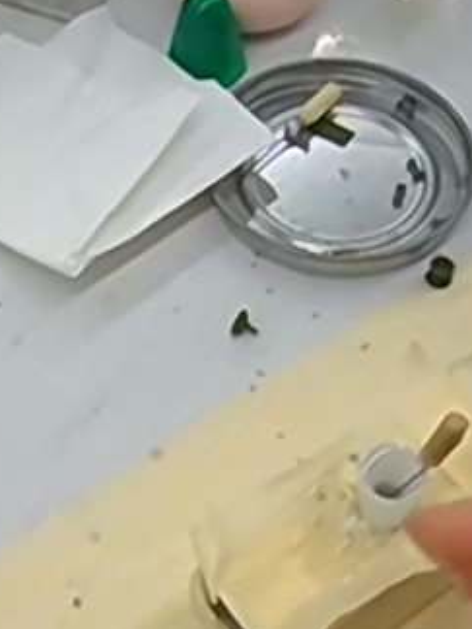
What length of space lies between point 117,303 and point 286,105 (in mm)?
87

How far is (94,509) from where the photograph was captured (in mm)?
297

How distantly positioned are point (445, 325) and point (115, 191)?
9.8 cm

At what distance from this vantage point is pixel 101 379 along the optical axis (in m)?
0.32

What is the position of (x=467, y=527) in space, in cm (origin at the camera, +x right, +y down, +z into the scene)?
(3.3, 3.0, 17.3)

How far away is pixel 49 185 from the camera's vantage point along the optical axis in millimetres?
339

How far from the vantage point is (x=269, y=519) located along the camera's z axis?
10.31 inches

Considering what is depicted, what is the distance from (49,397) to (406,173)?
0.419ft

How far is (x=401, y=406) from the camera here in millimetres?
278

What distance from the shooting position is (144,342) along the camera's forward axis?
0.33 m

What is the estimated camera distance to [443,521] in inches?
6.85

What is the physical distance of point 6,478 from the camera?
301mm

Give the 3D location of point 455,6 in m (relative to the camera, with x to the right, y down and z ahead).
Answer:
(0.069, -0.097, 0.377)

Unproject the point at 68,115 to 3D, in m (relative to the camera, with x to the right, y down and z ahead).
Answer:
(-0.050, -0.060, 0.358)

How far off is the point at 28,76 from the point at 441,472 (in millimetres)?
186

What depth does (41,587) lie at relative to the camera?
0.28 metres
